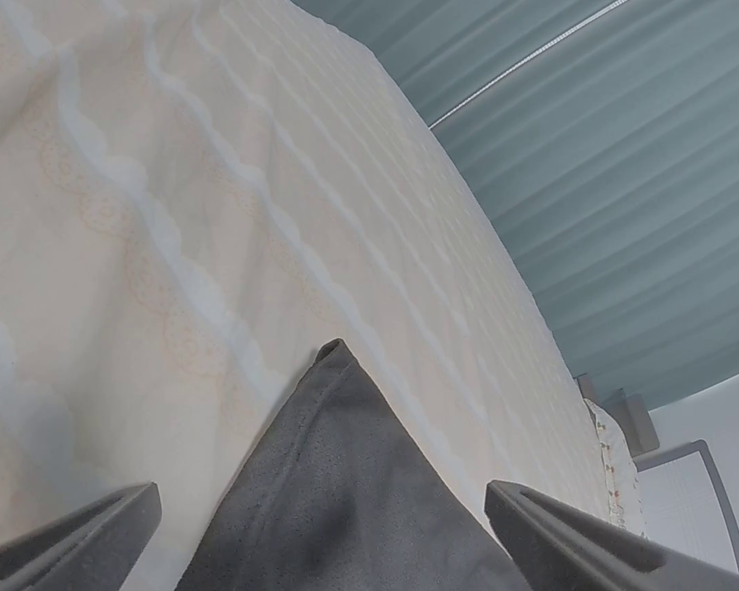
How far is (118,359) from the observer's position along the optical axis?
3.45 inches

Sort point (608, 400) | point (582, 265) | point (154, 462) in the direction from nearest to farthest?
point (154, 462) < point (582, 265) < point (608, 400)

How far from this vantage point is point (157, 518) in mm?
76

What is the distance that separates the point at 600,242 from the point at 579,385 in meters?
0.72

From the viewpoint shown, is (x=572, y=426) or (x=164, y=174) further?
(x=572, y=426)

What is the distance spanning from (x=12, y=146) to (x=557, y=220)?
4.910ft

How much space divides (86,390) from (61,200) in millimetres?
66

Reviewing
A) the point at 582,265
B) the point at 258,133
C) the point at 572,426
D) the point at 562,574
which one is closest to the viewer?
the point at 562,574

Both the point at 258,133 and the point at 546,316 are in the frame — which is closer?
the point at 258,133

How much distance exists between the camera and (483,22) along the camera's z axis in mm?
1050

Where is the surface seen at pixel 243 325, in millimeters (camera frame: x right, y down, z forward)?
(-50, 12, 134)

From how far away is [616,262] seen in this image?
129.6 centimetres

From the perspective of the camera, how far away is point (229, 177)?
16.8 cm

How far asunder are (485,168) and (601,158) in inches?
17.15

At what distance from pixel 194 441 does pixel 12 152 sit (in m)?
0.12

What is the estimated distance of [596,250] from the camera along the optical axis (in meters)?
1.30

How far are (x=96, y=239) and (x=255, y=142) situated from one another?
133 millimetres

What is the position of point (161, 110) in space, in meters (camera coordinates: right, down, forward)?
(-0.101, -0.095, 0.149)

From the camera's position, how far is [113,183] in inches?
4.33

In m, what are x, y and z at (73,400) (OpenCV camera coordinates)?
(-0.078, 0.028, 0.072)

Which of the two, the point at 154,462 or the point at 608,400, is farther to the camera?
the point at 608,400

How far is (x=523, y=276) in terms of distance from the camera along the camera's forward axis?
4.683ft

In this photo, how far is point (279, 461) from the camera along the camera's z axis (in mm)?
115
